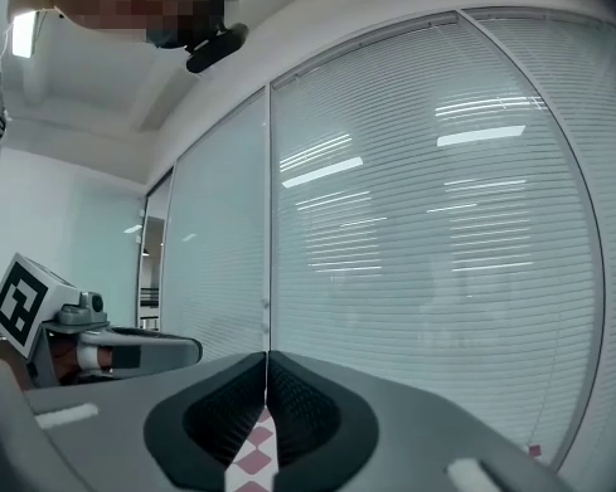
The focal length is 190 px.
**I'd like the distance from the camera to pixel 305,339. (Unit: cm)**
roughly 60.3 cm

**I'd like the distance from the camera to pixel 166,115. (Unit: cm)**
roughly 190.6 cm

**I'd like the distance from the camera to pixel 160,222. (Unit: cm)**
roughly 202.2 cm

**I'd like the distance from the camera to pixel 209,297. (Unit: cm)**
roughly 85.2 cm

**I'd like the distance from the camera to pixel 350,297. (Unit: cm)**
roughly 56.6 cm

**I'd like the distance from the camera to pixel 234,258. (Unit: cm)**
roughly 80.4 cm

